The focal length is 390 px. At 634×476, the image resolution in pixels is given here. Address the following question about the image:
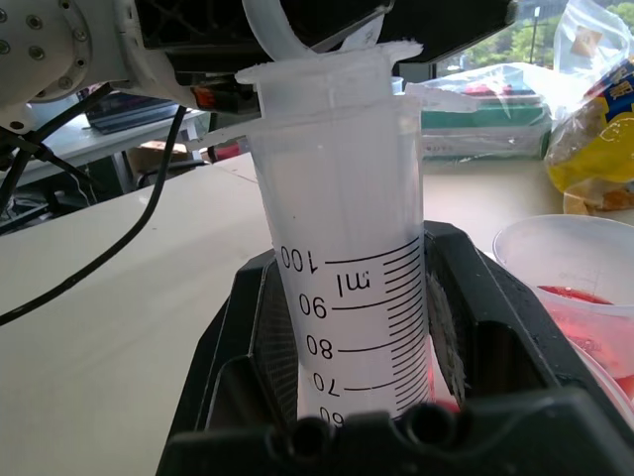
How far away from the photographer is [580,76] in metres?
0.398

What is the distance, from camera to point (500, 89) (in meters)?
0.451

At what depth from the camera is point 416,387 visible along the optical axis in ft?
0.293

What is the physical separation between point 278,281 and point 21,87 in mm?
153

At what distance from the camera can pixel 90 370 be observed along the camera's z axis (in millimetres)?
261

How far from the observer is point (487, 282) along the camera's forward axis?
2.63 inches

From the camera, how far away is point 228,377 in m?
0.061

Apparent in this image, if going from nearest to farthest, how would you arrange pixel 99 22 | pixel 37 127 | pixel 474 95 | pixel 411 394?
pixel 411 394 → pixel 99 22 → pixel 37 127 → pixel 474 95

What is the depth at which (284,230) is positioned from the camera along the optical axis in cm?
7.7

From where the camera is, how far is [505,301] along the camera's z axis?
63 mm

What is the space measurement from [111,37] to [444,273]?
168mm

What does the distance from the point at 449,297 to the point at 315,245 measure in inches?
1.03

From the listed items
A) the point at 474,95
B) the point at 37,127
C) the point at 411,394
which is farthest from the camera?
the point at 474,95

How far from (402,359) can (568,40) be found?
46.3 centimetres

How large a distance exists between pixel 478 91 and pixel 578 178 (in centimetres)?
16.9

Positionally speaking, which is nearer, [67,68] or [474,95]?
[67,68]

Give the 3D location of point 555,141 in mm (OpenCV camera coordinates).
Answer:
(245, -97, 394)

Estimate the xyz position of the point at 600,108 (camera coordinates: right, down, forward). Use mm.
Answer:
(251, -112, 339)

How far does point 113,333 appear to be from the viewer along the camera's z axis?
0.950ft

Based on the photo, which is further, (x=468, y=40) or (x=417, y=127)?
(x=468, y=40)

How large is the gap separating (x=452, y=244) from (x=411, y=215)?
0.035 ft

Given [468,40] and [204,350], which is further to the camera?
[468,40]

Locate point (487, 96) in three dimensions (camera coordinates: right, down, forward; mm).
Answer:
(205, -164, 456)
